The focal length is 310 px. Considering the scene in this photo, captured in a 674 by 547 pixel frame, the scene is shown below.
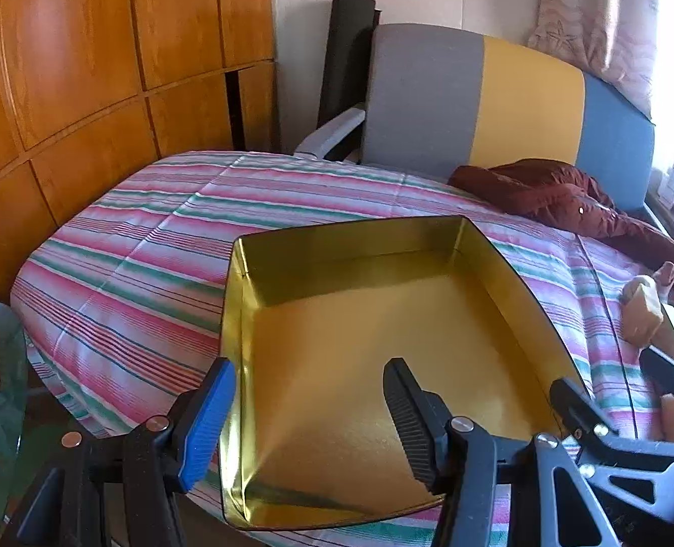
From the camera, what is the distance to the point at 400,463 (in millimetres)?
197

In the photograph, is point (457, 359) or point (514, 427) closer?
point (514, 427)

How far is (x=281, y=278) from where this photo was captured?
13.23 inches

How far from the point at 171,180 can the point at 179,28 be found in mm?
576

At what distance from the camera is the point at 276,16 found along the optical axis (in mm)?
1012

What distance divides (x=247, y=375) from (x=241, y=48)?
1.196 meters

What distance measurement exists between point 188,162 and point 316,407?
0.591 metres

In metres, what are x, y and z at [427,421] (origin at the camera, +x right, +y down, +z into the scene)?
(0.026, 0.040, 0.076)

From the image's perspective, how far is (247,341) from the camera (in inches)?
10.77

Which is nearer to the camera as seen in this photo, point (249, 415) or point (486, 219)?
point (249, 415)

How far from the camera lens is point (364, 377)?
9.89 inches

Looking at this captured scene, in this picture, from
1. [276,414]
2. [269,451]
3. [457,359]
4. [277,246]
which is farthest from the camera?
[277,246]

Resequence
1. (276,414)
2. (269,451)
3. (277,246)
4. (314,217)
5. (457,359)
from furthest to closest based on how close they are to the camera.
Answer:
(314,217)
(277,246)
(457,359)
(276,414)
(269,451)

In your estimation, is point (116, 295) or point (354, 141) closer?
point (116, 295)

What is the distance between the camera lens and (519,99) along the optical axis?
2.457ft

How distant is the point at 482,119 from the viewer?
0.830m

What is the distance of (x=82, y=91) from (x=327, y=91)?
0.840m

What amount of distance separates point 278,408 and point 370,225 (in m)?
0.212

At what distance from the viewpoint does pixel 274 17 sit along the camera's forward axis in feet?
3.330

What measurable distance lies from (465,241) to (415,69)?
0.798 m

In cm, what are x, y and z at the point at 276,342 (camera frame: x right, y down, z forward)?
(-5.5, 6.3, 27.5)

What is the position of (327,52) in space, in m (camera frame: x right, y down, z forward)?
(-0.016, -0.843, 0.963)

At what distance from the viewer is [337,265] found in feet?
1.159
